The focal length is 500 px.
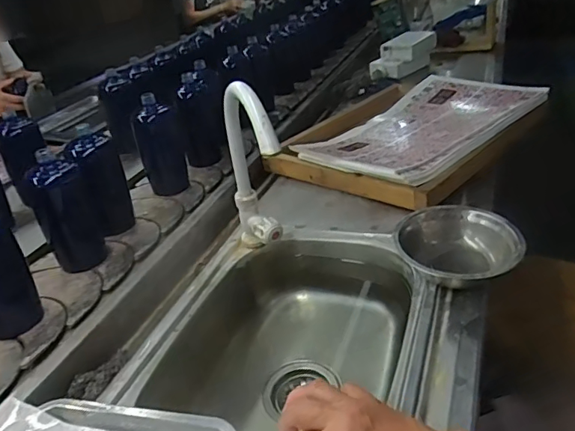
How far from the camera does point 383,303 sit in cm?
77.2

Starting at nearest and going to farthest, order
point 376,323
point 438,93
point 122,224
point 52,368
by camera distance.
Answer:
point 52,368 < point 376,323 < point 122,224 < point 438,93

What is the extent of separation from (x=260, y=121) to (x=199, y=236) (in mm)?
337

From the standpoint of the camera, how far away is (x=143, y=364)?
0.63 m

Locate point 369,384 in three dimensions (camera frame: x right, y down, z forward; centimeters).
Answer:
(12.0, 24.8, 73.0)

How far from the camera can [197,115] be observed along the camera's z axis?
3.533 feet

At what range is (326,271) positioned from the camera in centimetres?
80.6

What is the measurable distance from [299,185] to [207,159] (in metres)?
0.23

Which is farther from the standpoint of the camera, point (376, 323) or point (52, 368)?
point (376, 323)

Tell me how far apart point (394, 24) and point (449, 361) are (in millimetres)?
1759

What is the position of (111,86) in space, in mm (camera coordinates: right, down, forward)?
(-411, -301, 1166)

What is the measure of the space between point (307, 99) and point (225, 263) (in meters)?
0.71

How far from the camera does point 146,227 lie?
88.5 cm

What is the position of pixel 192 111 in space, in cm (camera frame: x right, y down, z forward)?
(-20.3, -22.4, 107.0)

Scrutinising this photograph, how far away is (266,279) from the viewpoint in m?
0.82

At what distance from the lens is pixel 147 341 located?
0.67 metres

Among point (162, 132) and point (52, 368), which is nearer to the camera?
point (52, 368)

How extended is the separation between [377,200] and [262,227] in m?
0.23

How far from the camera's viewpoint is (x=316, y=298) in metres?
0.80

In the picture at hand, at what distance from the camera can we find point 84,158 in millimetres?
811

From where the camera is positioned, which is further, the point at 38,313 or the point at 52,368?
the point at 38,313

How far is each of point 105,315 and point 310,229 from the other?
0.35m

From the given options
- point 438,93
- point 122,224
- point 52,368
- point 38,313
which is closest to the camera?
point 52,368
